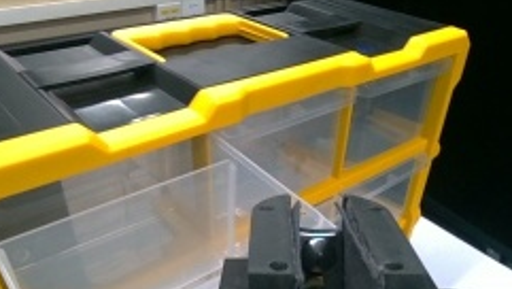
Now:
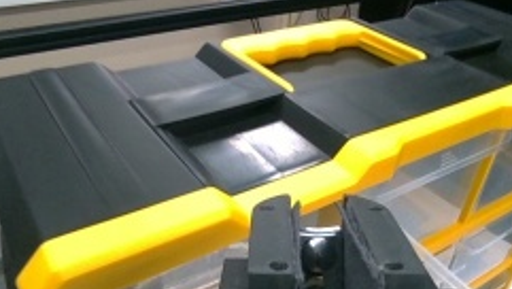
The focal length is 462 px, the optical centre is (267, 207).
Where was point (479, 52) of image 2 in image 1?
[339, 32]
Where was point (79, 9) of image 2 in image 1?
[11, 35]
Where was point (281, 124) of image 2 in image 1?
[152, 86]
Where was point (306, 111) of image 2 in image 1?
[172, 75]
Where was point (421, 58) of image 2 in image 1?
[283, 37]
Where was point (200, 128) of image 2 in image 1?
[81, 92]
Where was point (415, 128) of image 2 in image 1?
[259, 81]
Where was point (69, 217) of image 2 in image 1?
out of view
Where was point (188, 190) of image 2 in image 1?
[55, 124]
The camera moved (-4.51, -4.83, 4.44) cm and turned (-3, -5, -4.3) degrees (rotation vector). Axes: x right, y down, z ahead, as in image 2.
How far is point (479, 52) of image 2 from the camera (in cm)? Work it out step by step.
Same point in image 1: (339, 32)
Lens distortion: small
With the camera's turn undone = (339, 32) rotated by (3, 5, 4.3) degrees = (397, 8)
Parallax in x = 397 − 479 = -82 px
Pixels from centre = 397 − 267 = 130 px
Depth = (focal length × move right − pixels from centre × move ahead) / parallax = (462 × (-4.51) − 130 × 4.44) / (-82) = (-2083.62 − 577.2) / (-82) = -2660.82 / (-82) = 32.4 cm
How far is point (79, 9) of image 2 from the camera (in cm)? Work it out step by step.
Same point in image 1: (11, 35)
Lens distortion: small
With the camera's turn undone = (11, 35) rotated by (3, 5, 4.3) degrees = (70, -2)
Parallax in y = -2 − 9 = -11 px
Pixels from centre = -2 − 207 = -209 px
Depth = (focal length × move down − pixels from centre × move ahead) / parallax = (462 × (-4.83) − (-209) × 4.44) / (-11) = (-2231.46 − (-927.96)) / (-11) = -1303.5 / (-11) = 118.5 cm
